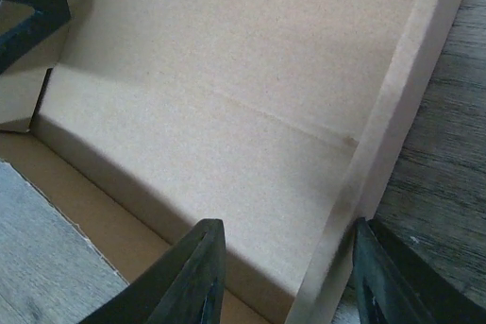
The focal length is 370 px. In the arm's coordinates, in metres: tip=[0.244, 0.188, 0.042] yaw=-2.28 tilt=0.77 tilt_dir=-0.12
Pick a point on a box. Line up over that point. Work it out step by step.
Box: at (242, 62)
Spot straight below the gripper: (332, 226)
Offset right in the picture ≈ -0.037 m
Offset up in the picture ≈ 0.060 m
Picture right, in the arm's axes = (cos(yaw), sin(yaw)) = (cos(-2.28), sin(-2.28)) = (-0.651, -0.759)
Picture up, in the arm's axes = (-sin(yaw), cos(yaw)) = (0.759, -0.651)
Move = offset right × picture right + offset up × picture up = -0.037 × (-0.651, -0.759) + 0.060 × (0.759, -0.651) = (0.070, -0.011) m
Goal = tip + move = (0.244, 0.188) + (0.070, -0.011) = (0.314, 0.177) m
Length of the move = √(0.070² + (-0.011)²) = 0.071 m
Lined up before moving (within 0.02 m)? 0.071 ≥ 0.02, so no
